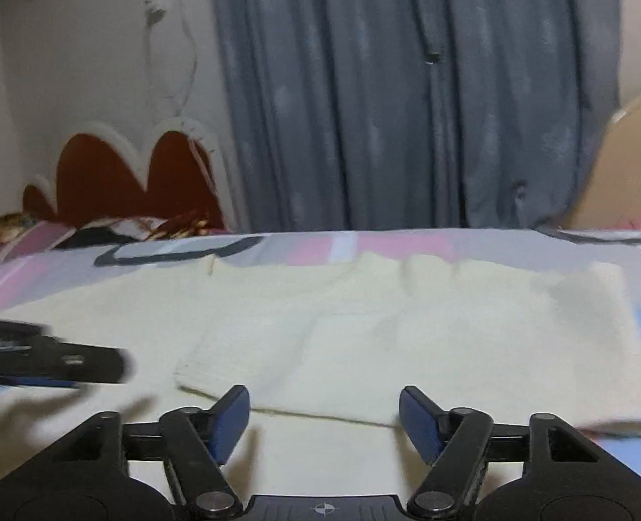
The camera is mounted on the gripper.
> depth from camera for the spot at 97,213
Roughly 152.6 centimetres.
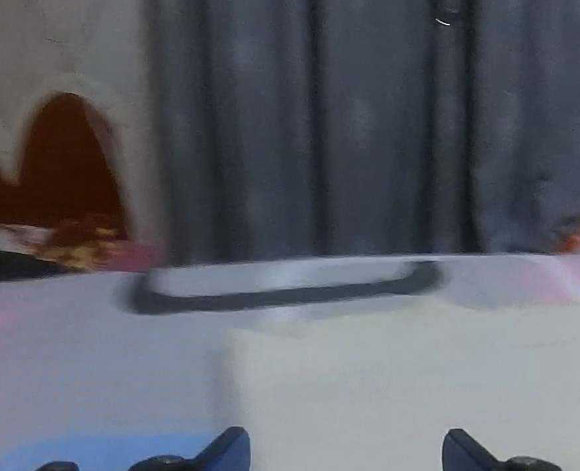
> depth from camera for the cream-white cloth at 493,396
Roughly 23.2 centimetres.
